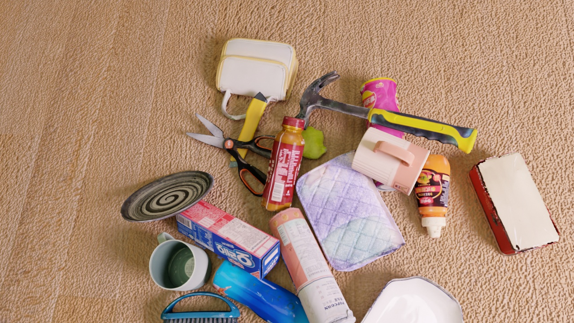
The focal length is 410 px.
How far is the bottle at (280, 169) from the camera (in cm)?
76.1
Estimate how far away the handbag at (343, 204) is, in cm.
74.4
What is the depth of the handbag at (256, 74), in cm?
87.0
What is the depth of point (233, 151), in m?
0.811
